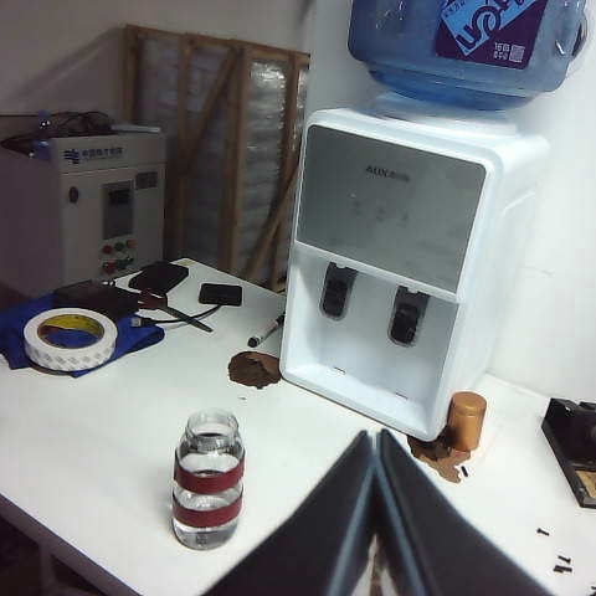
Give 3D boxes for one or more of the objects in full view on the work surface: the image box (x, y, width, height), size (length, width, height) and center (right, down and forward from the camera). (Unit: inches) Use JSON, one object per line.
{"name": "glass jar", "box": [173, 410, 72, 140], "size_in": [2.3, 1.8, 5.0], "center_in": [-3.2, 7.1, 21.6]}

